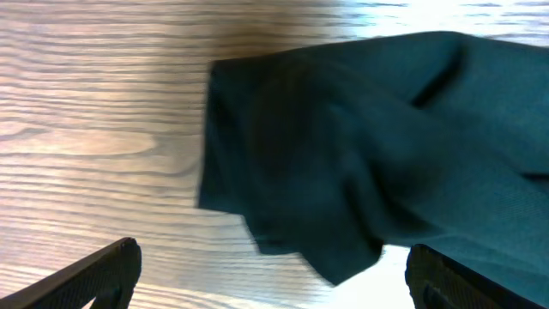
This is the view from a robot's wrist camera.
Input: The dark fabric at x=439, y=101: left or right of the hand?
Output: Right, no doubt.
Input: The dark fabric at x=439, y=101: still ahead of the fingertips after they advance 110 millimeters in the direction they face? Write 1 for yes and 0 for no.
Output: 0
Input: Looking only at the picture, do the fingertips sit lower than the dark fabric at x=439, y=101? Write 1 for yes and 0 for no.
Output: 1.
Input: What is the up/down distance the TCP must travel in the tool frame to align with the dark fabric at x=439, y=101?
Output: Moving 39 millimeters up aligns it.
